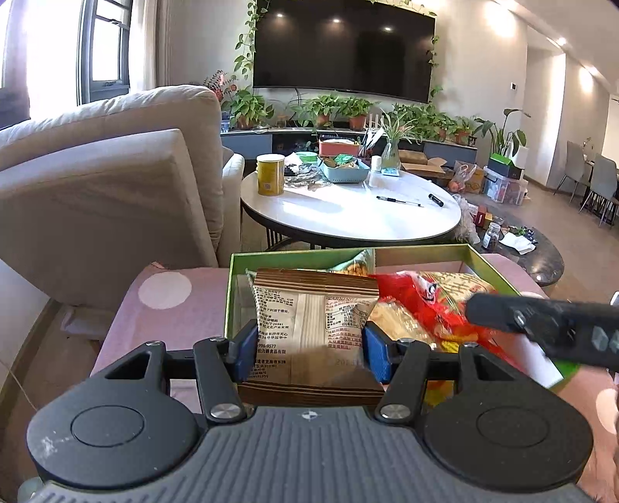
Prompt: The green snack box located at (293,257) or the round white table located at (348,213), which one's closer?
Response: green snack box

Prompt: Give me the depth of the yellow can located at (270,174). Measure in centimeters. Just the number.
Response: 84.0

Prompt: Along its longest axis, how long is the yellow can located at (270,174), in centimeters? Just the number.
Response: 13.2

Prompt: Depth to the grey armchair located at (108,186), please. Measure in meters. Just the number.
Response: 0.320

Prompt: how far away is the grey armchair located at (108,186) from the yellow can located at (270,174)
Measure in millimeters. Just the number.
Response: 565

